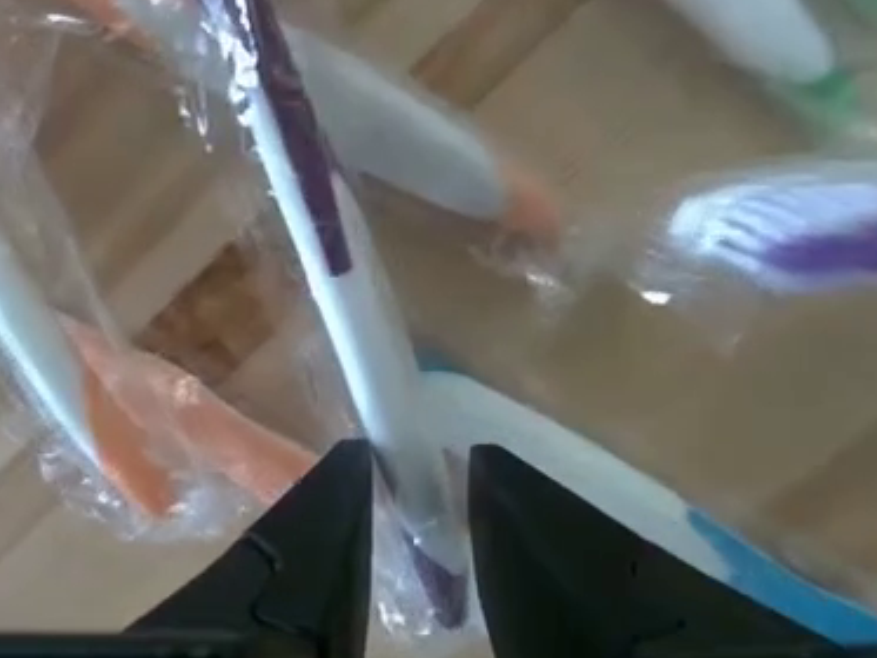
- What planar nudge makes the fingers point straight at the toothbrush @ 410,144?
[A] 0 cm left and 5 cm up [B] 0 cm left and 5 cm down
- A
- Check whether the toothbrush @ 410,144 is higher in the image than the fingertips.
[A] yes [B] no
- A
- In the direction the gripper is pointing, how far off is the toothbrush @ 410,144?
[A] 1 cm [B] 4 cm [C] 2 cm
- C
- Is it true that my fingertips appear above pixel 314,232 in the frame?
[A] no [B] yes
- A
